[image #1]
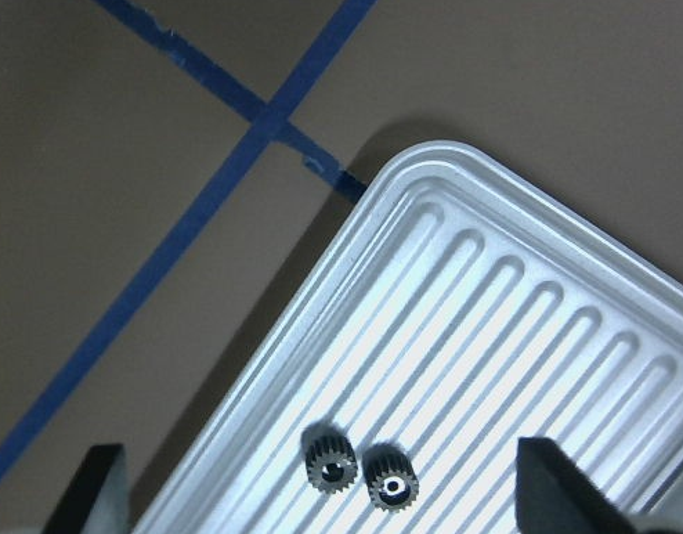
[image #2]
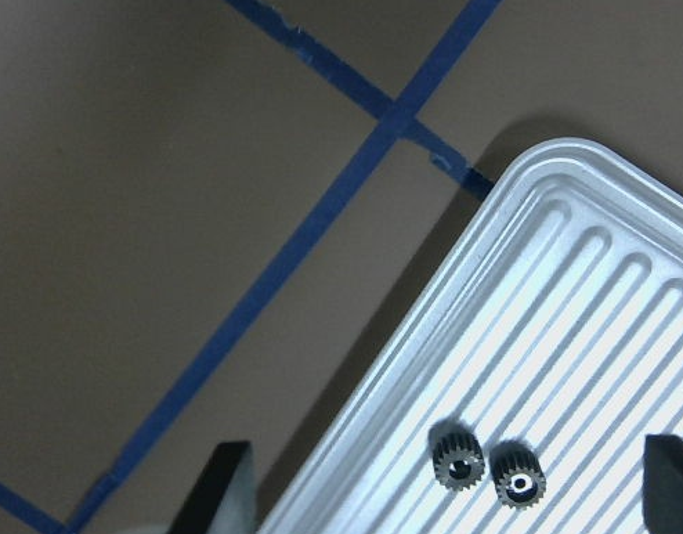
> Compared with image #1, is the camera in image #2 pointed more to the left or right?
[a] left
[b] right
a
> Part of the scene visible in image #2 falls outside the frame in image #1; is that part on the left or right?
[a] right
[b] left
b
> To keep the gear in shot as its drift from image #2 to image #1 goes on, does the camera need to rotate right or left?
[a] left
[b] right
a
